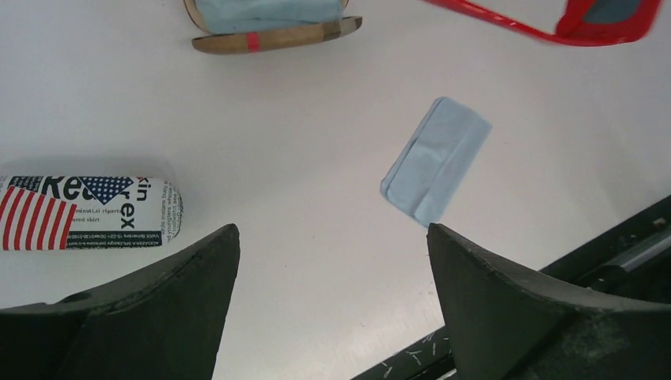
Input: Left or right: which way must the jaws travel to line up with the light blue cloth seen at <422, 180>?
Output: right
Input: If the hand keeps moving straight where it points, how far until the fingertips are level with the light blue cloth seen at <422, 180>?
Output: ~15.2 centimeters
